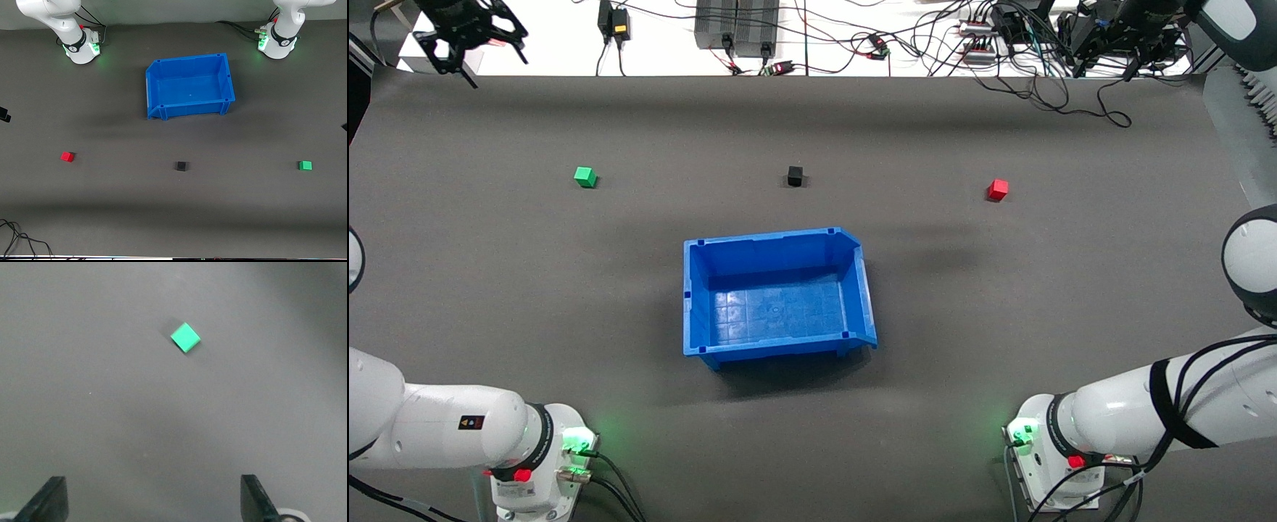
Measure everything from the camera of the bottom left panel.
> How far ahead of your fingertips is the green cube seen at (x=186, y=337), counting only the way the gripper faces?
367mm
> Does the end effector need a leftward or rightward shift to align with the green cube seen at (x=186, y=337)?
right
